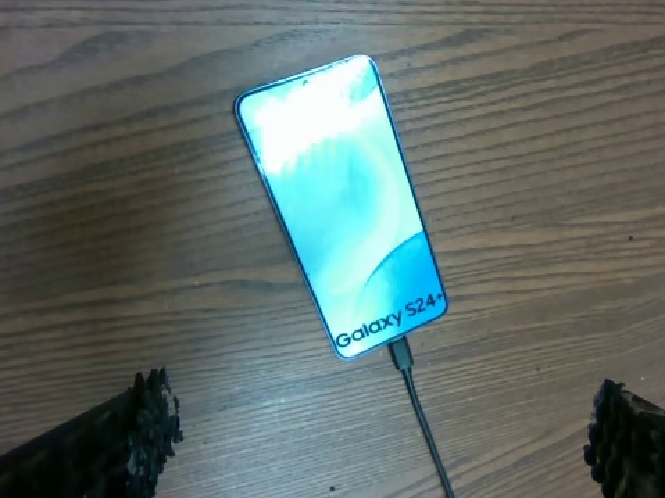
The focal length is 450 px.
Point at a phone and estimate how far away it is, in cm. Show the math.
Position in the image: (317, 124)
Edge pixels: (299, 73), (403, 335)
Size in pixels = √((403 − 299)² + (335 − 73)²) = 282 px
True size ≈ 15.8 cm
Depth = focal length × true size / size in pixels = 450 × 15.8 / 282 = 25.2 cm
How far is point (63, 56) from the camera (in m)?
0.199
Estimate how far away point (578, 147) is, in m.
0.293
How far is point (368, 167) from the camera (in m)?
0.245
